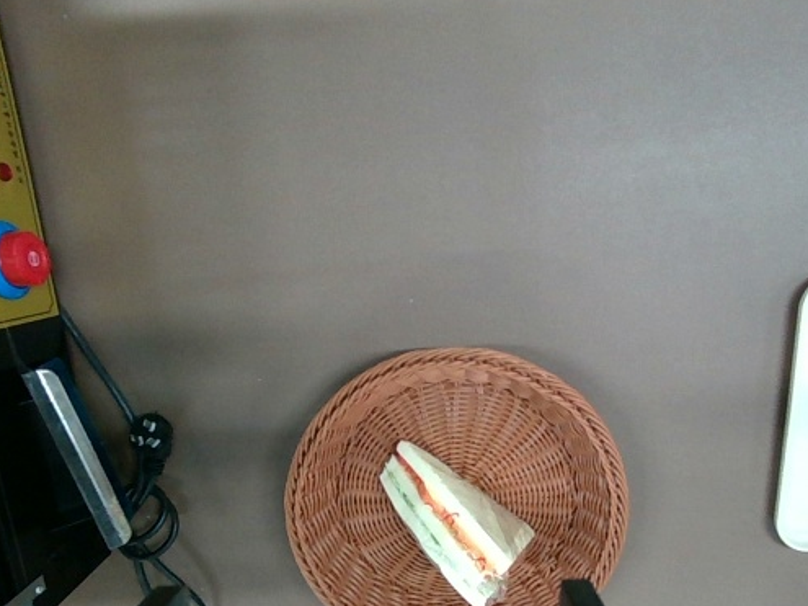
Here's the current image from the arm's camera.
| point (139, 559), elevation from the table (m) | 0.019 |
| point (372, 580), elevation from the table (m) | 0.021 |
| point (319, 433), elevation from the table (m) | 0.056 |
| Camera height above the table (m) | 0.549 |
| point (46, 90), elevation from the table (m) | 0.000 |
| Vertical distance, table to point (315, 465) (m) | 0.042 |
